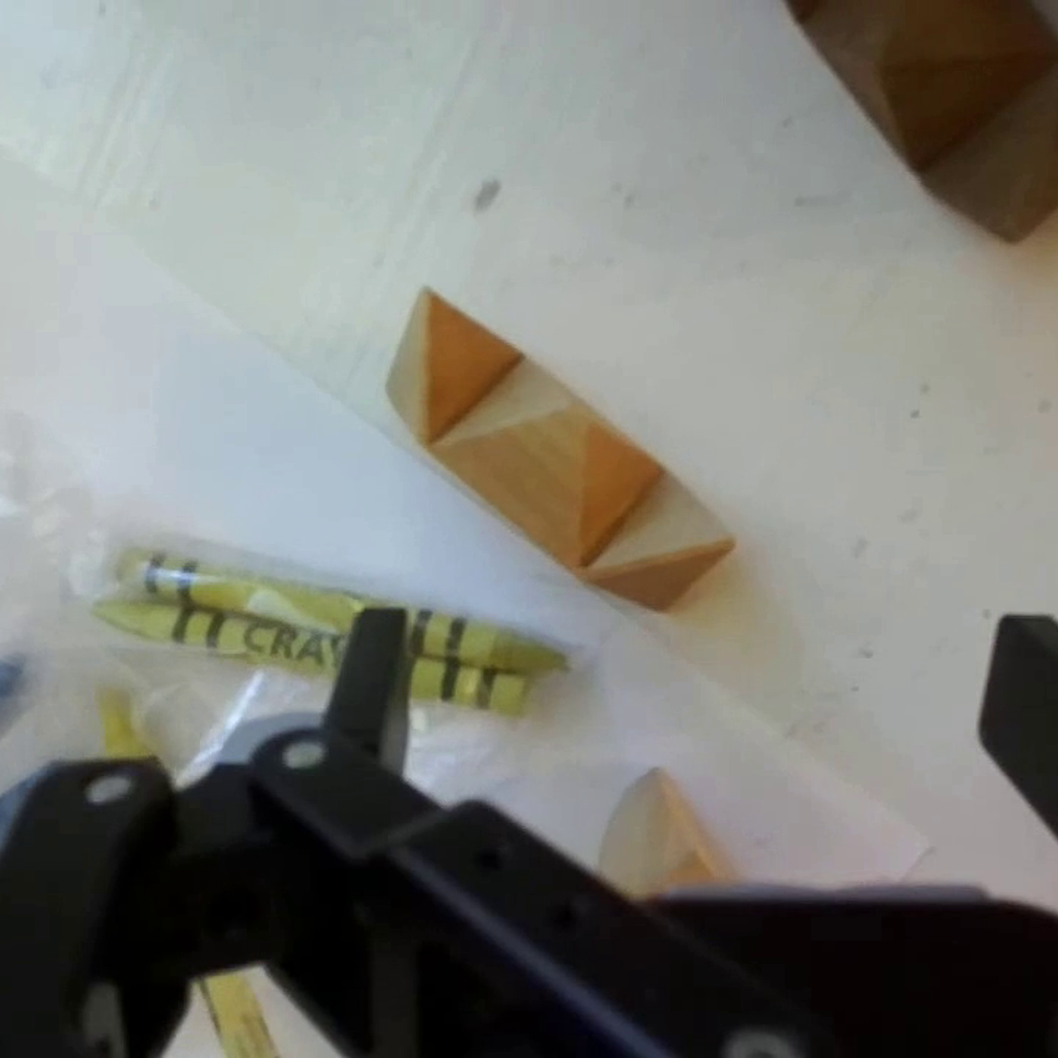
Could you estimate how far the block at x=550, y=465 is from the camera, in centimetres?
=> roughly 17.1 cm
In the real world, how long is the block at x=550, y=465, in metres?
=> roughly 0.062 m
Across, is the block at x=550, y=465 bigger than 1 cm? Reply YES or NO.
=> YES
